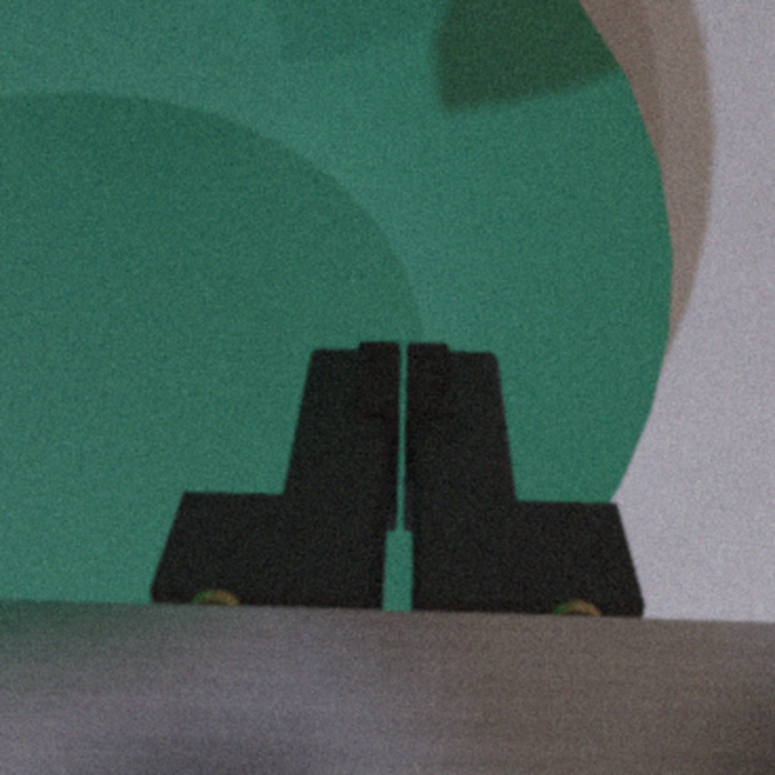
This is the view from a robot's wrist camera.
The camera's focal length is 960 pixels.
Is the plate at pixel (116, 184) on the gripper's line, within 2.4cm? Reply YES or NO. NO
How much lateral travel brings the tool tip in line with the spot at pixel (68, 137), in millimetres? Close to 55mm left.
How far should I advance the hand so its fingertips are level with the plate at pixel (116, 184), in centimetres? Looks like 2.6cm.
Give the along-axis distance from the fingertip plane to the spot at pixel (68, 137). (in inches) Around 0.9in to go.
